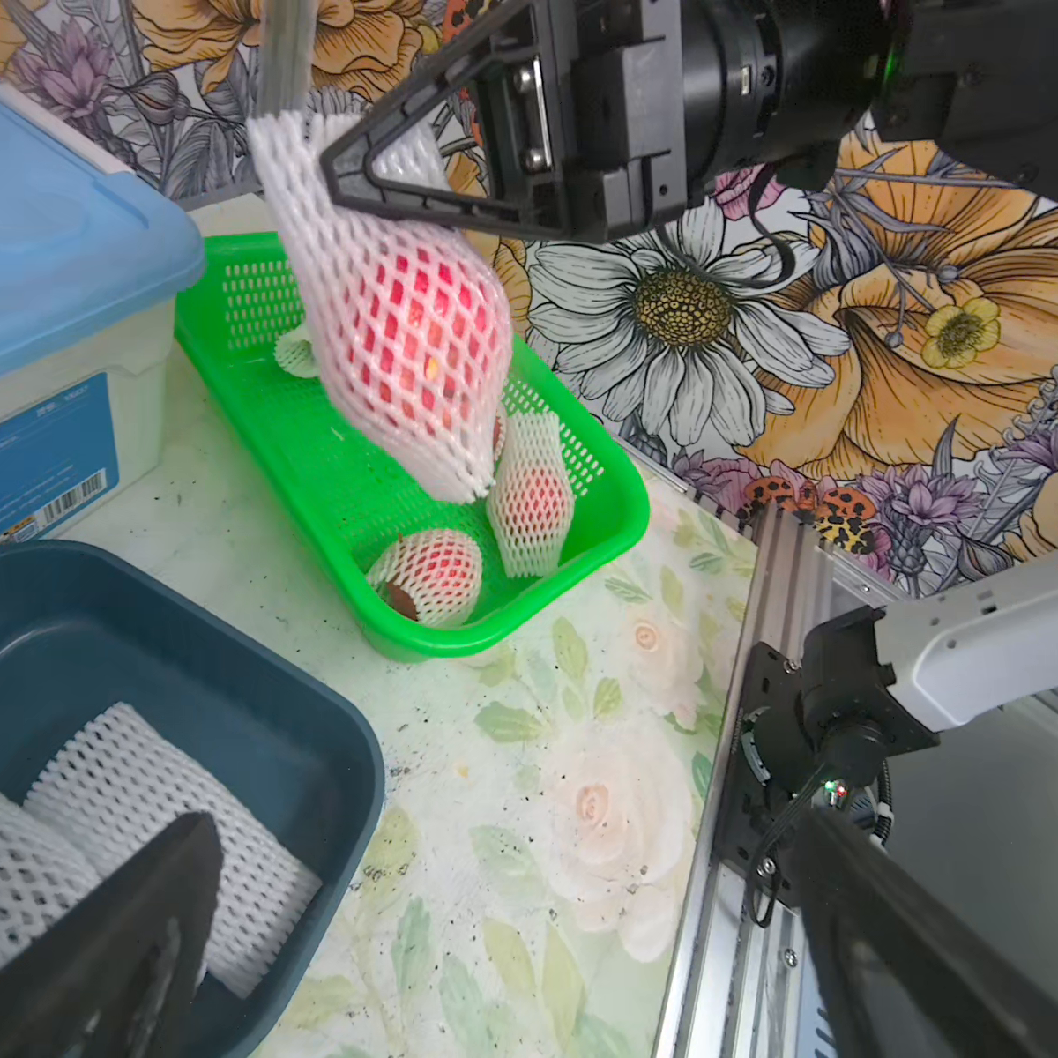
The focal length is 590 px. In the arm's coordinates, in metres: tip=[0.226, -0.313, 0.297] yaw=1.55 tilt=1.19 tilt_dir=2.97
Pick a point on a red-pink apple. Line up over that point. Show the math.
Red-pink apple: at (419, 339)
Spot straight below the gripper: (308, 977)
Offset right in the image ≈ -0.024 m (as if seen from straight overhead; perspective puts the point's pixel right of the landing spot)
Offset up in the image ≈ 0.151 m
Image right, in the arm's axes = (cos(yaw), sin(yaw)) = (cos(1.55), sin(1.55)) = (0.021, 1.000)
Image up, in the arm's axes = (-sin(yaw), cos(yaw)) = (-1.000, 0.021)
Move = offset right × image right + offset up × image up = -0.024 × (0.021, 1.000) + 0.151 × (-1.000, 0.021) = (-0.152, -0.021) m
New position = tip + move = (0.226, -0.313) + (-0.152, -0.021) = (0.074, -0.334) m
Distance to move = √((-0.152)² + (-0.021)²) = 0.153 m
Lined up already (within 0.02 m)? 0.153 ≥ 0.02, so no
